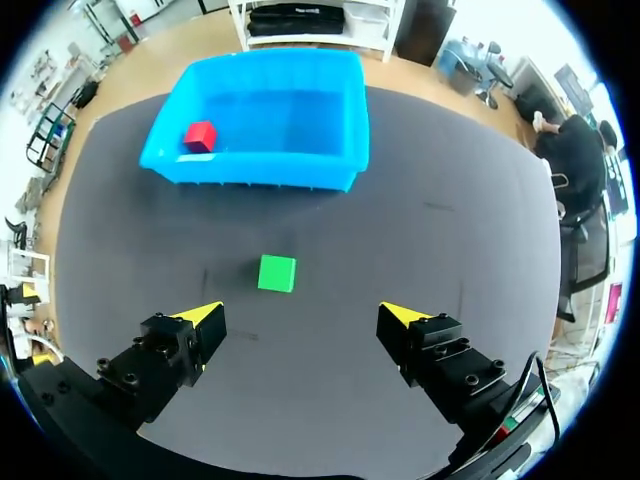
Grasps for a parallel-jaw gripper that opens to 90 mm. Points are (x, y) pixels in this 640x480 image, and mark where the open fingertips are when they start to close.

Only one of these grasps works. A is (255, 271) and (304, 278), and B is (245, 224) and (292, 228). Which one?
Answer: A

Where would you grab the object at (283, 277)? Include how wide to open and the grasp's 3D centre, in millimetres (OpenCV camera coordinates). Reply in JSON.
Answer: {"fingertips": [[254, 269], [305, 277]], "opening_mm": 51, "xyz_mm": [-29, 39, 204]}

